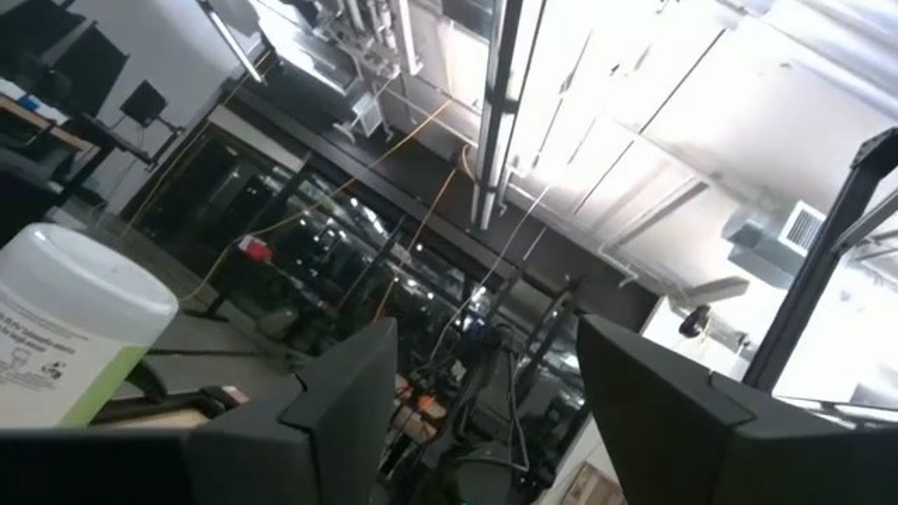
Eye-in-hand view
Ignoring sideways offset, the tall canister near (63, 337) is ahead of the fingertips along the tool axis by 14.7 cm.
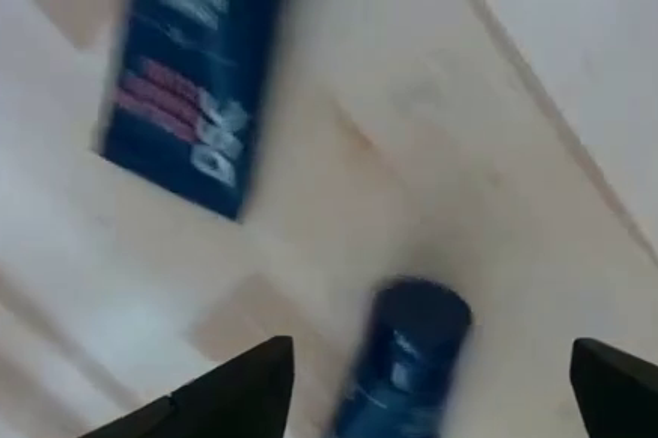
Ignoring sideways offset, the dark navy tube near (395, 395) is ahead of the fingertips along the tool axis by 2.0 cm.
